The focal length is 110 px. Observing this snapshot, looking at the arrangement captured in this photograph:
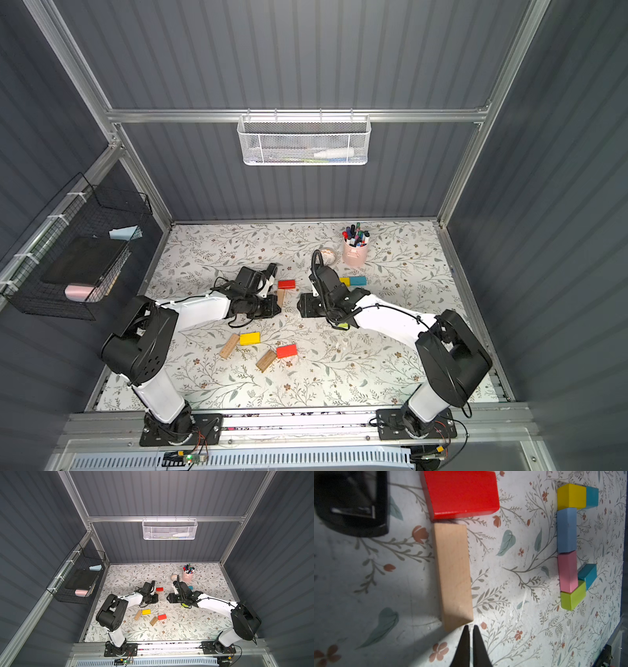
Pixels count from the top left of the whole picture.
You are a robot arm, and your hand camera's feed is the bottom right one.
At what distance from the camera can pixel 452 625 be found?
0.085 meters

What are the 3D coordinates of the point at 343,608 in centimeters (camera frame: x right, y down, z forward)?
(-7.6, 2.2, 6.5)

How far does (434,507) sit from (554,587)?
20.4 cm

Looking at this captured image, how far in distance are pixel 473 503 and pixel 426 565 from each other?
58mm

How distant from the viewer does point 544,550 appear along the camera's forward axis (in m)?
0.160

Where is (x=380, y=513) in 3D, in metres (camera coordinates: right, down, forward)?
(-0.053, -0.031, 0.065)

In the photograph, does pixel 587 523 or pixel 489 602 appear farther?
pixel 587 523

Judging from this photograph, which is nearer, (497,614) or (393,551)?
(393,551)

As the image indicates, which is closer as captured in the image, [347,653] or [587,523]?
[347,653]

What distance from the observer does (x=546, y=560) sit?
0.539 ft

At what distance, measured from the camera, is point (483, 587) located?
0.113 meters

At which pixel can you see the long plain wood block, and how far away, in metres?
[453, 576], 0.082 metres

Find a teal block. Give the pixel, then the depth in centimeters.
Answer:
(592,497), 19.4 centimeters

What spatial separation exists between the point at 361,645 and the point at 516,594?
0.145m

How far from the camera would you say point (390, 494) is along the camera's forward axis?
0.072 meters

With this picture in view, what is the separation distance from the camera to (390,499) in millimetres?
72

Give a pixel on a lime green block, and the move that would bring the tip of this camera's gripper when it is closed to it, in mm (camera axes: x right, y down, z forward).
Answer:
(573, 597), offset (171, -5, 88)

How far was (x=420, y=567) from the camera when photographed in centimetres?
8.4

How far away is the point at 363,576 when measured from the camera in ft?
0.225

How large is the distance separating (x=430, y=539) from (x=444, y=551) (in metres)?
0.018
